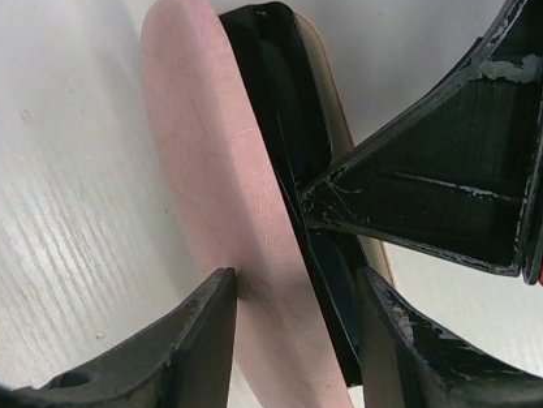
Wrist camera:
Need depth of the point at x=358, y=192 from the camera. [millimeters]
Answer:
Roughly 176 mm
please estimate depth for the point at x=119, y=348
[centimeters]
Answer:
Roughly 9.0 cm
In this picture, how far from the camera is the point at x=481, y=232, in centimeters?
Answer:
Roughly 15.8 cm
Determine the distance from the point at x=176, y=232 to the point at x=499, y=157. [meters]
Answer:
Roughly 0.126 m
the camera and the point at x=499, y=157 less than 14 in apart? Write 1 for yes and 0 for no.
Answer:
1
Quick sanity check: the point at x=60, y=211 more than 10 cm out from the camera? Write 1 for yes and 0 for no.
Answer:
1
